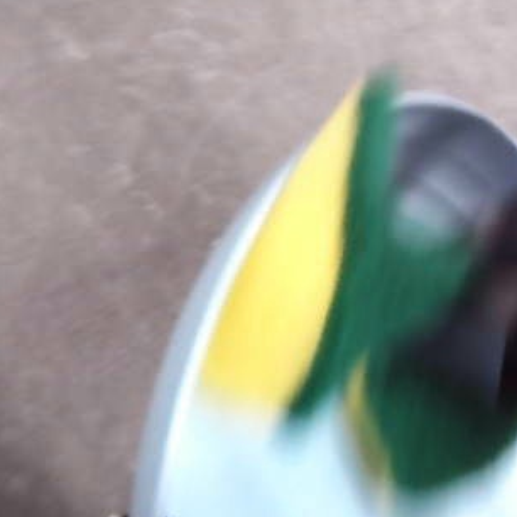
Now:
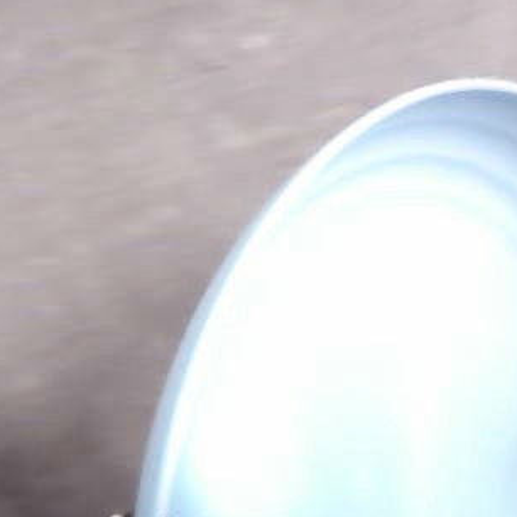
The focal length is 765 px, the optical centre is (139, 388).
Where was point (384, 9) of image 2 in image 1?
out of view
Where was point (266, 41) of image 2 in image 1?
out of view
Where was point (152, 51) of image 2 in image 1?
out of view
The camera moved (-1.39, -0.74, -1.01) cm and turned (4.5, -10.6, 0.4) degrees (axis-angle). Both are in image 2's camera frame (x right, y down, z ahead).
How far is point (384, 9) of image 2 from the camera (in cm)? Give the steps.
Same point in image 1: out of view, so can't triangulate
Depth ~ 54.1 cm
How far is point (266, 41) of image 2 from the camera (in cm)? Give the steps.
Same point in image 1: out of view, so can't triangulate
Depth ~ 50.6 cm
